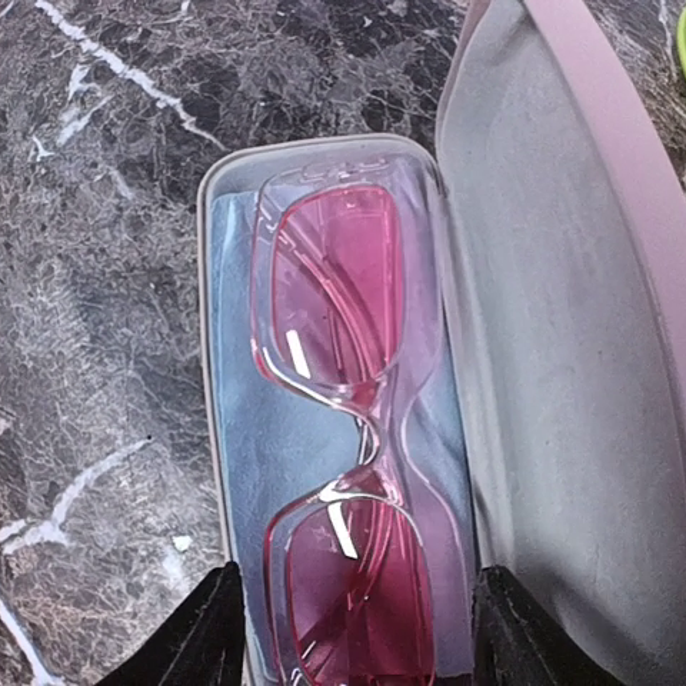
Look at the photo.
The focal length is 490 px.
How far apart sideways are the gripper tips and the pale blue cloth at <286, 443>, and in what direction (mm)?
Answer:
18 mm left
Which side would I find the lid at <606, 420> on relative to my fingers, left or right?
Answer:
right
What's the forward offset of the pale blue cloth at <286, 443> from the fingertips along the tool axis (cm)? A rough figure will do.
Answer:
4 cm
